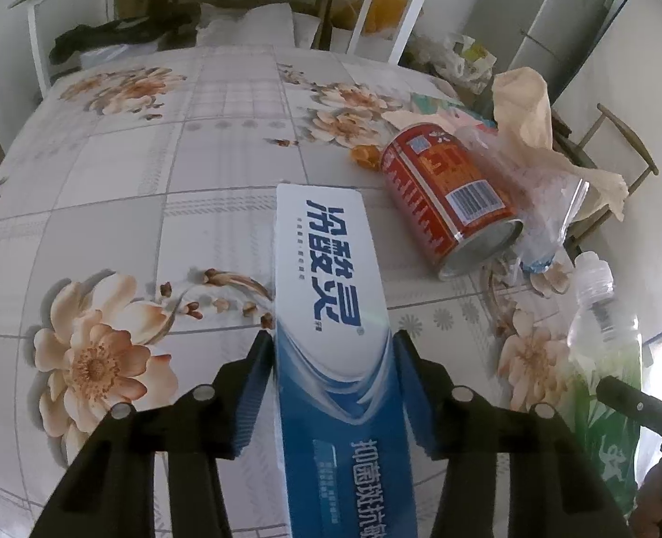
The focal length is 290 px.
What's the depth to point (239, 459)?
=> 10.2 cm
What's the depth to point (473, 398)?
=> 7.1 cm
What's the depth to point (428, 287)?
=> 17.6 cm
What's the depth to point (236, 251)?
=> 15.7 cm
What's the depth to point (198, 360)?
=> 12.2 cm
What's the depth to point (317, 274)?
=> 12.3 cm
